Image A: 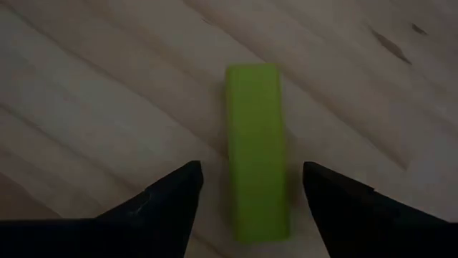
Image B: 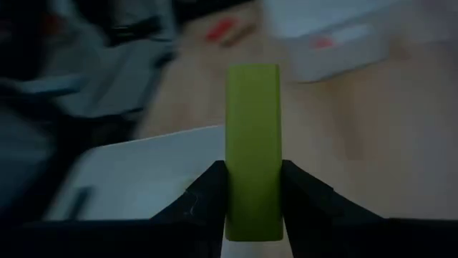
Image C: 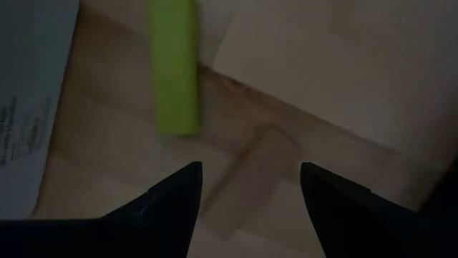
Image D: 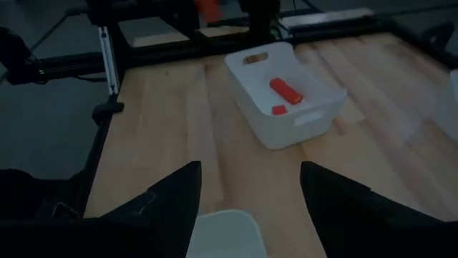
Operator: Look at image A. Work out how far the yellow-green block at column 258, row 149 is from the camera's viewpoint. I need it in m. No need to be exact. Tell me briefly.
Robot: The depth is 0.10 m.
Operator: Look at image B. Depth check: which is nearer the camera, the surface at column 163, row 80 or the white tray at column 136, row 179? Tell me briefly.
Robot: Closer: the white tray at column 136, row 179
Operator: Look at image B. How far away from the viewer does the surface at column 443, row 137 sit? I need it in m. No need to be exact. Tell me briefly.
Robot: Roughly 0.22 m.
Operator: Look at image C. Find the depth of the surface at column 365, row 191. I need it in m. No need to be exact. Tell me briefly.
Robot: The surface at column 365, row 191 sits about 0.07 m away.
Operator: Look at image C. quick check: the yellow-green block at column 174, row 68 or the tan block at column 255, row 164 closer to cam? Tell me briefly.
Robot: Closer: the yellow-green block
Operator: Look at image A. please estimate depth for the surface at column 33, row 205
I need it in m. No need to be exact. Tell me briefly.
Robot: I'd say 0.10 m.
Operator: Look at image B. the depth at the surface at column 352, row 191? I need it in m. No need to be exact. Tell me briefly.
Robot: Roughly 0.23 m from the viewpoint.
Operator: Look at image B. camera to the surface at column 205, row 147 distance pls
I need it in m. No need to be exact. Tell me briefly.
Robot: It's roughly 0.25 m from the lens.
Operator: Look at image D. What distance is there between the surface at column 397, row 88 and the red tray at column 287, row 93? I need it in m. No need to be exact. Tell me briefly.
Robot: roughly 0.23 m
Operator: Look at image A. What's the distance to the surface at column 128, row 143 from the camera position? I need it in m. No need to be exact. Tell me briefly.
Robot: I'd estimate 0.11 m.
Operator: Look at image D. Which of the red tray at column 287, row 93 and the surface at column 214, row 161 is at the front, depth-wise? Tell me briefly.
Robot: The nearer one is the surface at column 214, row 161.
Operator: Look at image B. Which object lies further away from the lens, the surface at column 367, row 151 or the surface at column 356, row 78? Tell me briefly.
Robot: It would be the surface at column 356, row 78.
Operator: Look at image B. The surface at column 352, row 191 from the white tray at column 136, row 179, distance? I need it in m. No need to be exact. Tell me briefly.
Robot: Best guess: 0.26 m.
